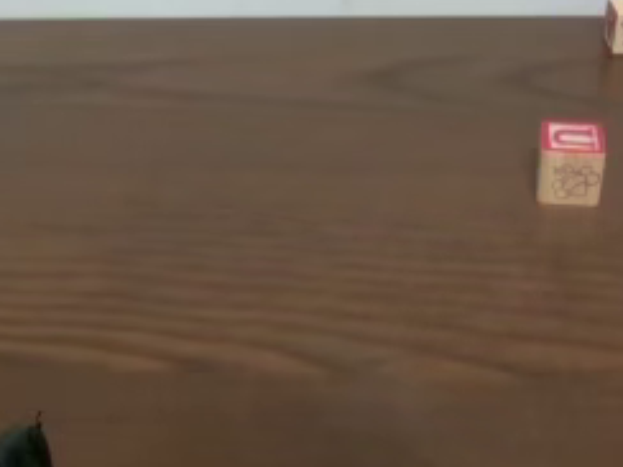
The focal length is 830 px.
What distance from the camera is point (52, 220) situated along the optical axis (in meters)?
0.425

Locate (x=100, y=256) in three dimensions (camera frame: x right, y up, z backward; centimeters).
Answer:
(-9.9, -1.0, -39.9)

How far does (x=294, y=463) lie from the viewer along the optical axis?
29.6cm

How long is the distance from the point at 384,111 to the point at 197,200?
0.427ft

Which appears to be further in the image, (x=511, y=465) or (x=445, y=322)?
(x=445, y=322)

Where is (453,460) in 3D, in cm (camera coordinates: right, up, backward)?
(5.0, -7.9, -29.1)

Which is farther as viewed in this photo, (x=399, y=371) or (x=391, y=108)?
(x=391, y=108)

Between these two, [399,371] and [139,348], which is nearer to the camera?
[399,371]

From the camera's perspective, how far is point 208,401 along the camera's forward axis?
322 mm

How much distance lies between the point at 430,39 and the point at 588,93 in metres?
0.124

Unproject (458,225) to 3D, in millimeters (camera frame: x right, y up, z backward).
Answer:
(71, 4, -396)

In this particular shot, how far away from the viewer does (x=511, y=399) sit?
1.016ft

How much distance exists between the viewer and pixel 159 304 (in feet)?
1.205

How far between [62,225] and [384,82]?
215 millimetres

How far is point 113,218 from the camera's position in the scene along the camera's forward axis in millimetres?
423

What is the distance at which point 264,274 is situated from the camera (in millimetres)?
379

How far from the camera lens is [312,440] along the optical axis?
0.996 ft

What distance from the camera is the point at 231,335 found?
0.349 meters

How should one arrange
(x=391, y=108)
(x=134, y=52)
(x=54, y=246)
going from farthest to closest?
(x=134, y=52) → (x=391, y=108) → (x=54, y=246)

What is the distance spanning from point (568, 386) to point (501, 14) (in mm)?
349

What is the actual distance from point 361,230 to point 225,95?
166mm

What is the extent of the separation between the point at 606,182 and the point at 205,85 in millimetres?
258

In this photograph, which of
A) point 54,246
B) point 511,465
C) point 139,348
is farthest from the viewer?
point 54,246
